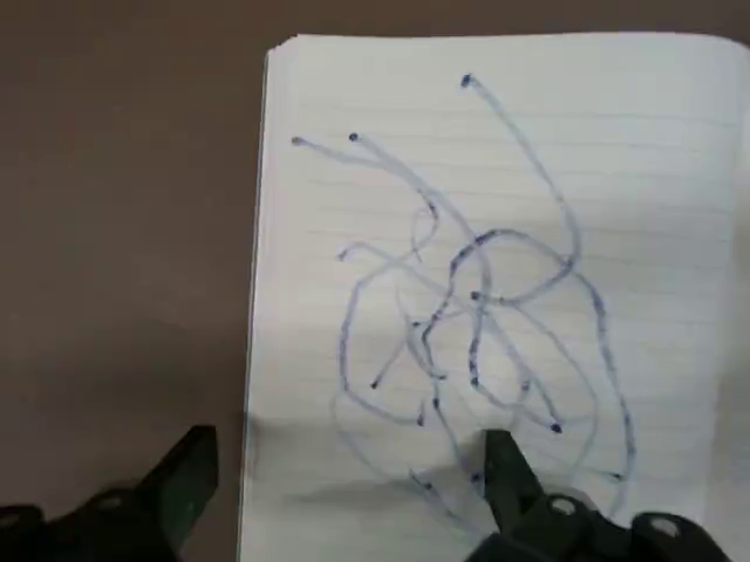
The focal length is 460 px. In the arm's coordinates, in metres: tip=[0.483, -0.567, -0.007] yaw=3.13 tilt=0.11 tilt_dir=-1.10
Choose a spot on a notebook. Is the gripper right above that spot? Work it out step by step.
Notebook: at (498, 219)
Spot straight below the gripper: (353, 434)
Error right in the picture ≈ 0.046 m
Error up in the picture ≈ 0.073 m
Picture right, in the arm's axes = (cos(yaw), sin(yaw)) = (cos(3.13), sin(3.13)) = (-1.000, 0.012)
Picture up, in the arm's axes = (-sin(yaw), cos(yaw)) = (-0.012, -1.000)
Move = error right × picture right + error up × picture up = 0.046 × (-1.000, 0.012) + 0.073 × (-0.012, -1.000) = (-0.047, -0.072) m
Target = tip + move = (0.483, -0.567) + (-0.047, -0.072) = (0.436, -0.639) m
Distance to move = √((-0.047)² + (-0.072)²) = 0.086 m
Lined up (within 0.02 m)? 0.086 ≥ 0.02, so no
